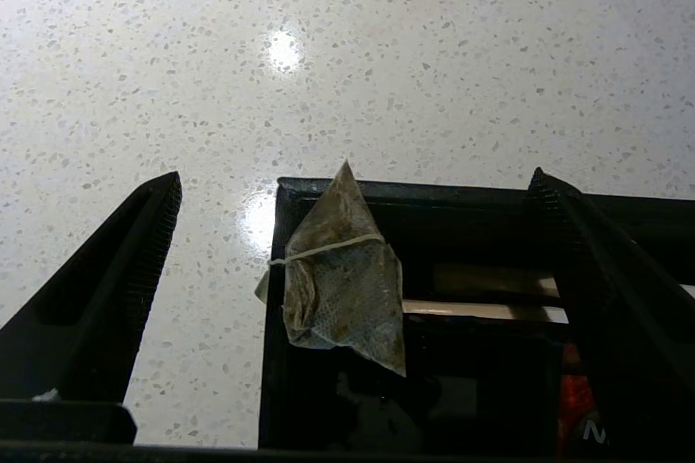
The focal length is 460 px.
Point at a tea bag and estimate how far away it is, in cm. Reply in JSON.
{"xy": [342, 295], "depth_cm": 11.5}
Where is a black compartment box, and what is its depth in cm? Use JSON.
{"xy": [473, 403], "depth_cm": 19.3}
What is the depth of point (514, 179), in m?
0.23
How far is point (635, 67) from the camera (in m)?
0.24
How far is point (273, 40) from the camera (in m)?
0.26
